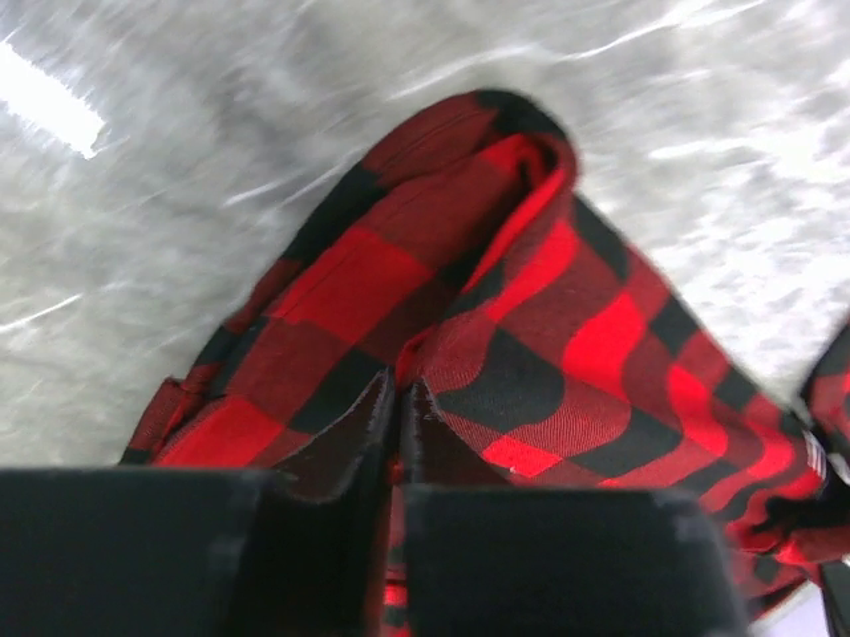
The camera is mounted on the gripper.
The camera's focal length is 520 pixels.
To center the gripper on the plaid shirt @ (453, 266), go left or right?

Right.

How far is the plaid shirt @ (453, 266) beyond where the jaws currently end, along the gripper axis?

About 1.8 in.

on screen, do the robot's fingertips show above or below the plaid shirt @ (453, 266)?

Below.

